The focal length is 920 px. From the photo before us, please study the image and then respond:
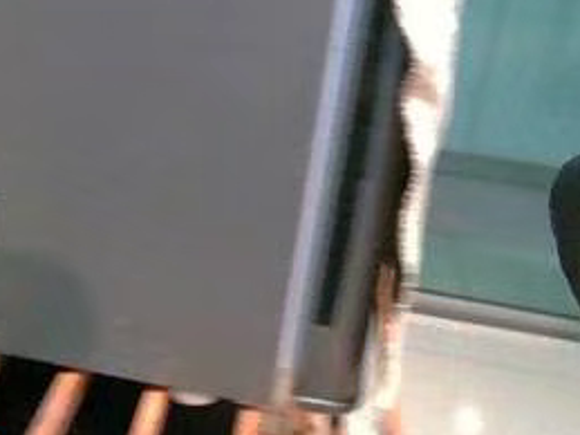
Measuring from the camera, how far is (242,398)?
48.9 cm

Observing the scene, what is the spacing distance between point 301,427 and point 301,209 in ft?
0.435

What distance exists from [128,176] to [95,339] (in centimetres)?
9.8

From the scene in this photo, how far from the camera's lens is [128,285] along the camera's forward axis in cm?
45.9

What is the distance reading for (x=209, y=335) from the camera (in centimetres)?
47.1

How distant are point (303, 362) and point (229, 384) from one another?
0.133 feet

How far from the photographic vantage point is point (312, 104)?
40.7 cm

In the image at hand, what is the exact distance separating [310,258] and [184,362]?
0.295 ft

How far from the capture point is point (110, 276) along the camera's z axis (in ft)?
1.500

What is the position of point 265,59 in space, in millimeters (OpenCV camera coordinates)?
(-11, -69, 397)

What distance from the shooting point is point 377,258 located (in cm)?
43.5

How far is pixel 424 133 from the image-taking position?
1.305 feet

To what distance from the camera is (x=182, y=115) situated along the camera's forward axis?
41.3cm

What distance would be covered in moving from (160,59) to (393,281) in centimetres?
14.6

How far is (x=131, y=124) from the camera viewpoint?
1.365ft

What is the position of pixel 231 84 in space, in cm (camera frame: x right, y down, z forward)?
(-2.6, -5.9, 40.4)

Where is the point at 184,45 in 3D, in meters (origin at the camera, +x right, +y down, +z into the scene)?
(-0.046, -0.075, 0.397)
